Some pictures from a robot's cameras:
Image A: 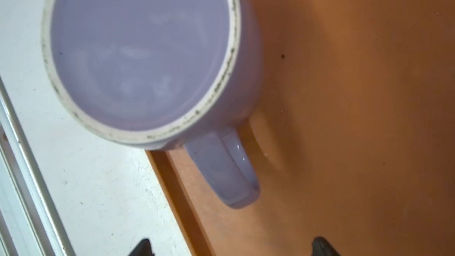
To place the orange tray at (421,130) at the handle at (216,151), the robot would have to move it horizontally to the left in the image.
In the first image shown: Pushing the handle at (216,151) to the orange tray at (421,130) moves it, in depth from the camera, farther
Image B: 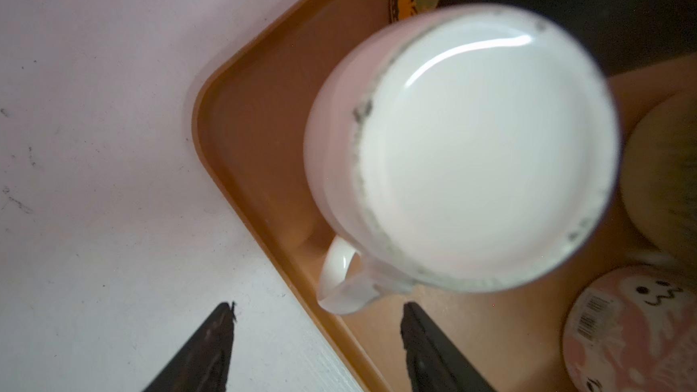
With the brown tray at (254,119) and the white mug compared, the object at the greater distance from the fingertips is the brown tray.
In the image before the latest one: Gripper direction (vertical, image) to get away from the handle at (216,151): down.
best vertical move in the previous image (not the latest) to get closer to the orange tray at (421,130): up
